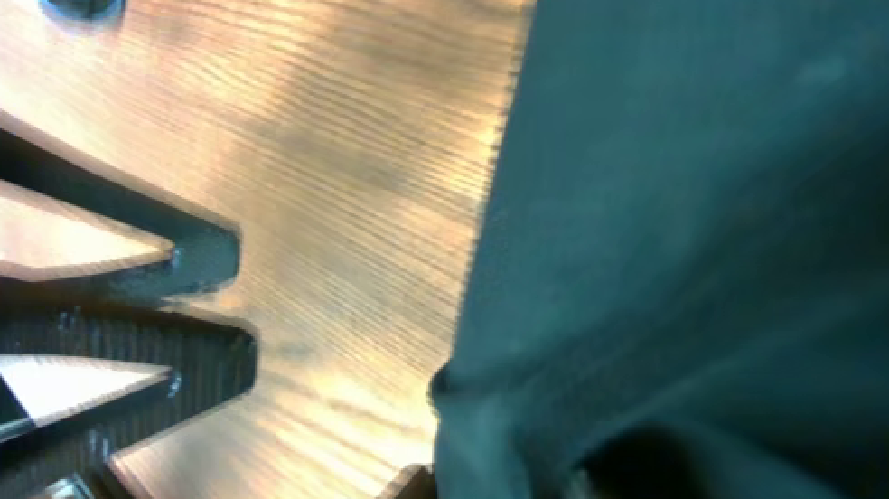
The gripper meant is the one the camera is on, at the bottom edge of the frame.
Does the black cloth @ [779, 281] lie on the left-hand or right-hand side of the gripper? right
What's the z-distance of the black cloth from the camera, in mm? Just the number. 139
